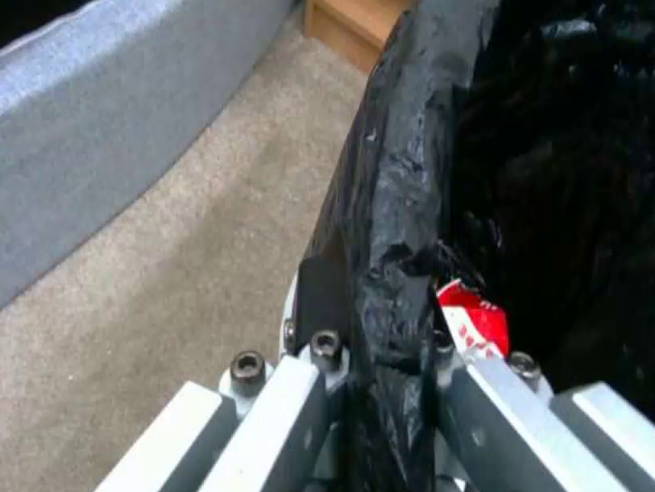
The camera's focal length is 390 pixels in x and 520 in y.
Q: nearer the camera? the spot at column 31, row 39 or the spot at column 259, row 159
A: the spot at column 31, row 39
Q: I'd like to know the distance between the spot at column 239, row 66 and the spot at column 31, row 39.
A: 298 mm
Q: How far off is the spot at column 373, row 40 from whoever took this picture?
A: 669 mm
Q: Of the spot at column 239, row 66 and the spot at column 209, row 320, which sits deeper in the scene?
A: the spot at column 239, row 66
